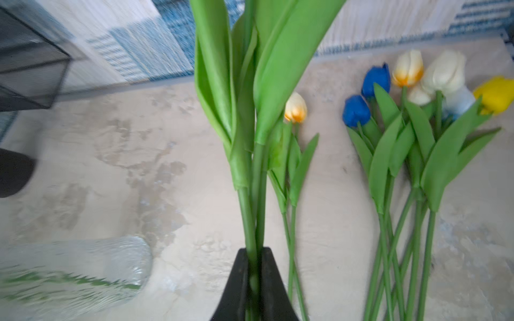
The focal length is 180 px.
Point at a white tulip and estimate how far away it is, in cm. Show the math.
Pixel: (443, 77)
Opposite edges: (441, 91), (444, 51)
Apparent size = √((444 − 441)² + (91 − 51)²) = 40 px
Physical size ≈ 4.3 cm
Depth = focal length × physical size ÷ apparent size = 180 × 4.3 ÷ 40 = 19.4 cm
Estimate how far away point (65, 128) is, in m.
0.45
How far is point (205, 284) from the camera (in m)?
0.24
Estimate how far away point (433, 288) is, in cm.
18.6
